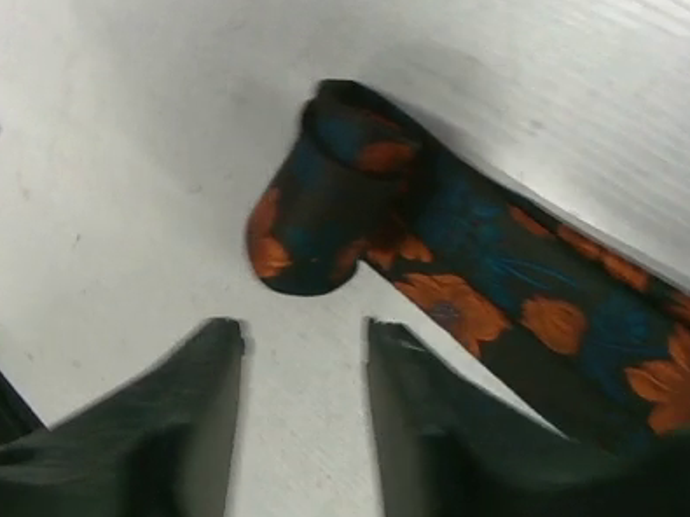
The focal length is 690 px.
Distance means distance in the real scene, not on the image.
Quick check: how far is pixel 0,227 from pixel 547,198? 0.347 metres
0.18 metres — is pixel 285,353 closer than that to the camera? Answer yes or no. no
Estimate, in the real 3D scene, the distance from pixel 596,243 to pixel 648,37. 0.063 metres
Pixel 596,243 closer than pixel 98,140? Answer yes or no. yes
